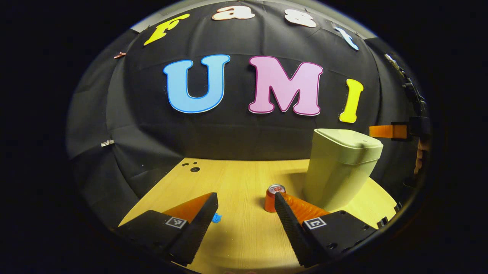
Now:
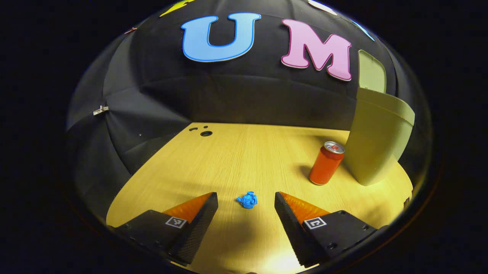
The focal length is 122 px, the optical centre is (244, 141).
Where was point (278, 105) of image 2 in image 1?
[251, 145]
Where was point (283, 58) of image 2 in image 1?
[250, 105]
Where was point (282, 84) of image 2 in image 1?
[252, 128]
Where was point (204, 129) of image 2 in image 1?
[193, 165]
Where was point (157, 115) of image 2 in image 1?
[155, 150]
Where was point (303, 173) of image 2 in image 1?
[260, 204]
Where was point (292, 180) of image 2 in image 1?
[250, 209]
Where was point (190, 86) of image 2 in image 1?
[180, 131]
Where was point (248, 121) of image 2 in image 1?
[228, 158]
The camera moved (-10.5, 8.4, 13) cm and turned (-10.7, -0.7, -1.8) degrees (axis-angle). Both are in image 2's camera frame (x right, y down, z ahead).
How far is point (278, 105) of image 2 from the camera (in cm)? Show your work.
Same point in image 1: (251, 145)
Lens distortion: too large to triangulate
Depth by eye ≈ 49.8 cm
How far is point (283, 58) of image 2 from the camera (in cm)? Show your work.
Same point in image 1: (250, 105)
Lens distortion: too large to triangulate
Depth by eye ≈ 34.5 cm
